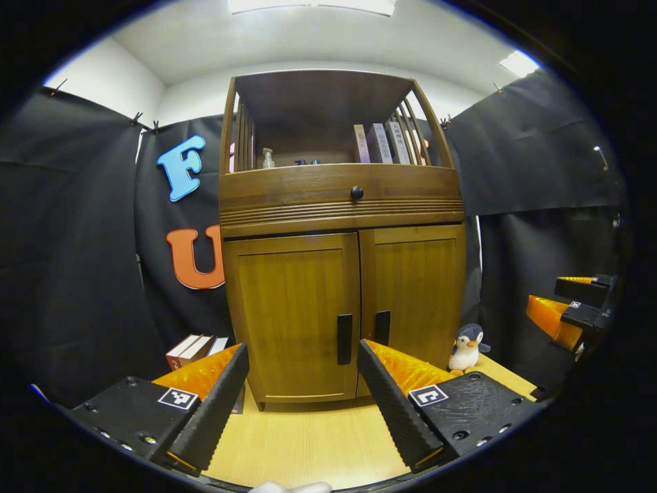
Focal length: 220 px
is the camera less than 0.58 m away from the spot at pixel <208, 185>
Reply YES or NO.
NO
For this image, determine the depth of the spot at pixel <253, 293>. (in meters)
0.410 m
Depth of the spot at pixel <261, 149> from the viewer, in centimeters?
75.1 cm
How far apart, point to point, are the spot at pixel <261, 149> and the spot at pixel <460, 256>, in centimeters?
78.9 cm
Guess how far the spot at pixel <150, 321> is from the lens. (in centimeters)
68.4 cm
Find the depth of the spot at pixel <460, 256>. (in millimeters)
462 mm
